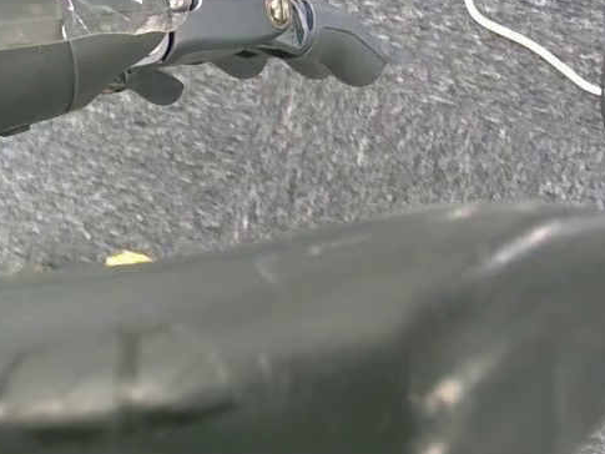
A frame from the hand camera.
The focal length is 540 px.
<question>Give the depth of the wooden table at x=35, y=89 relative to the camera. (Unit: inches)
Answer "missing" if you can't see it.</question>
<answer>missing</answer>
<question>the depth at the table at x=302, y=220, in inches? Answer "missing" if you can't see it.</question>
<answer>missing</answer>
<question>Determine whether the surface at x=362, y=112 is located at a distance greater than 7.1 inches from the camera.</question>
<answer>Yep</answer>
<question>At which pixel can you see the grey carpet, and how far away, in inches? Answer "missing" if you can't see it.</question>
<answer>x=412, y=129, 15.1 inches</answer>
